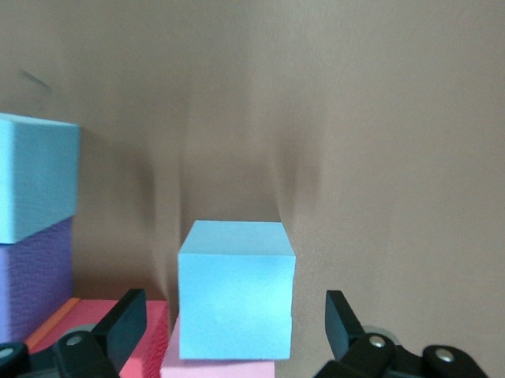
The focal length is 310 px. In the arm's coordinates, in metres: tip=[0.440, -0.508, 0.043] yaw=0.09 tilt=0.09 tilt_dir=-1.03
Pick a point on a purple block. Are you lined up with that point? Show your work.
Purple block: pixel (35, 276)
Where the gripper would land: (235, 307)
Gap right in the image ≈ -0.112 m
Gap up in the image ≈ 0.016 m
Image right, in the arm's axes = (cos(yaw), sin(yaw)) = (cos(0.09), sin(0.09)) = (0.996, 0.090)
Image up, in the arm's axes = (-sin(yaw), cos(yaw)) = (-0.090, 0.996)
Move = gap right * image right + gap up * image up = -0.112 * (0.996, 0.090) + 0.016 * (-0.090, 0.996) = (-0.113, 0.006) m
Goal = tip + move = (0.440, -0.508) + (-0.113, 0.006) = (0.327, -0.502) m
Distance to move = sqrt((-0.113)^2 + 0.006^2) = 0.113 m
Lined up (within 0.02 m)? 0.113 >= 0.02, so no
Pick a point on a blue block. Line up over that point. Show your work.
Blue block: pixel (237, 267)
Where the gripper would land: (235, 307)
Gap right in the image ≈ 0.002 m
Gap up in the image ≈ 0.027 m
Image right, in the arm's axes = (cos(yaw), sin(yaw)) = (cos(0.09), sin(0.09)) = (0.996, 0.090)
Image up, in the arm's axes = (-sin(yaw), cos(yaw)) = (-0.090, 0.996)
Move = gap right * image right + gap up * image up = 0.002 * (0.996, 0.090) + 0.027 * (-0.090, 0.996) = (0.000, 0.027) m
Goal = tip + move = (0.440, -0.508) + (0.000, 0.027) = (0.440, -0.481) m
Distance to move = sqrt(0.000^2 + 0.027^2) = 0.027 m
Lined up before moving (within 0.02 m)? 0.027 >= 0.02, so no
